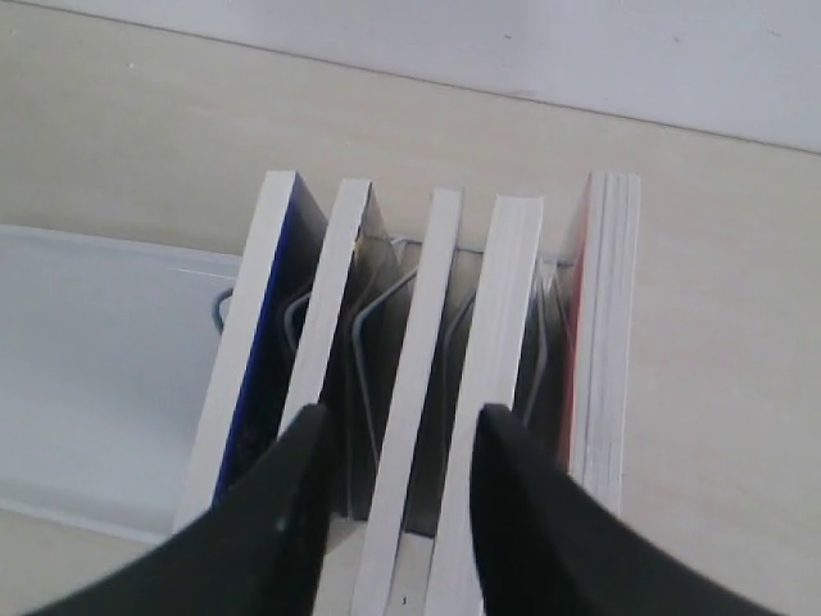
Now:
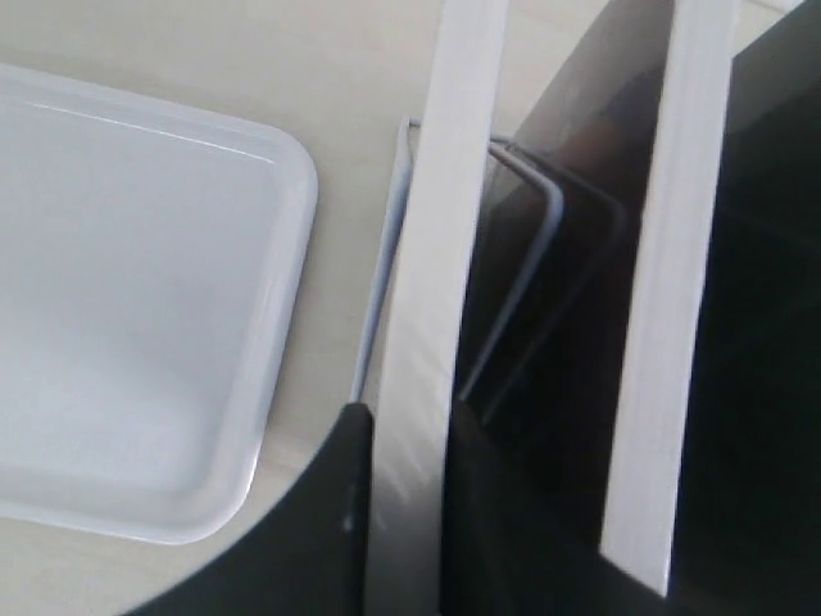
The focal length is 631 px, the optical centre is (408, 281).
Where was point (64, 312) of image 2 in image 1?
[130, 394]
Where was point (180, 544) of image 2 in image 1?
hidden
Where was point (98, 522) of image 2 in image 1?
[145, 535]
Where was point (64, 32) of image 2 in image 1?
[133, 212]
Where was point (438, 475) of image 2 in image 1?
moved
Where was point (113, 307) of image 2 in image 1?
[158, 389]
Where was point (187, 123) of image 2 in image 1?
[204, 263]
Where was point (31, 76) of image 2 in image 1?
[113, 243]
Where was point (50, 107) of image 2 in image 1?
[124, 261]
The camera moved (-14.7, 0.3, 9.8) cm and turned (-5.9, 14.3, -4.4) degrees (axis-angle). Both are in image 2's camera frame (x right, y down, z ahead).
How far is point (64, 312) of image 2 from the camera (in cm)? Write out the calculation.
Match in image 1: (130, 394)
Lens distortion: small
Without the rotation = (130, 394) rotated by (5.9, -14.3, 4.4) degrees = (-88, 309)
Disparity in x = -88 - 64 = -152 px
Pixels from centre = -88 - 408 = -496 px
Depth = (focal length × move right - pixels from centre × move ahead) / disparity = (631 × (-14.7) - (-496) × 9.8) / (-152) = (-9275.7 - (-4860.8)) / (-152) = -4414.9 / (-152) = 29.0 cm
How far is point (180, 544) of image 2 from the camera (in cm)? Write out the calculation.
Match in image 1: hidden, so can't triangulate
Depth by eye ≈ 28.2 cm
